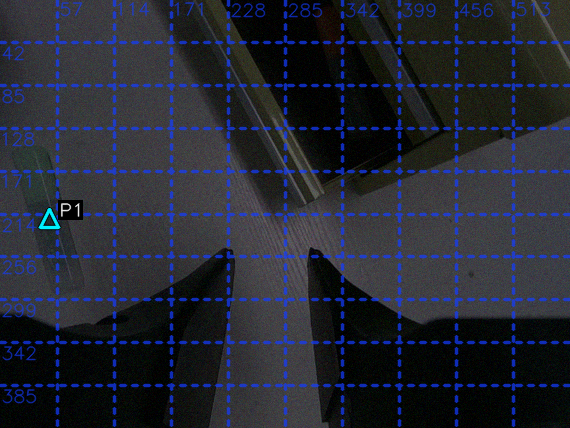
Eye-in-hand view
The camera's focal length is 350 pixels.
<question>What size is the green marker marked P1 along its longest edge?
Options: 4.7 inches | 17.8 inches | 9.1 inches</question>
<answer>4.7 inches</answer>
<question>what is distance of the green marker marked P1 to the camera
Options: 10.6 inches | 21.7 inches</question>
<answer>10.6 inches</answer>
